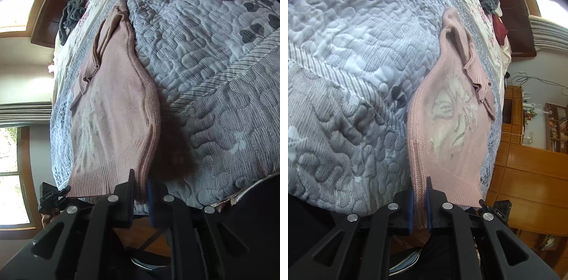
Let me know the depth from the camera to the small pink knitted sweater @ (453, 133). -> 28.3 centimeters
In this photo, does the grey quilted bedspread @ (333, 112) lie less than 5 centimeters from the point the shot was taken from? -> no
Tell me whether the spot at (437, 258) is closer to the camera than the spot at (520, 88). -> yes
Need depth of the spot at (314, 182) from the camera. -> 6.7 centimeters
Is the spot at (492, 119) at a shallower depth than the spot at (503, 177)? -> yes
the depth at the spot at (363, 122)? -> 11.6 centimeters
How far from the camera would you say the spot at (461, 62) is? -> 31.7 centimeters
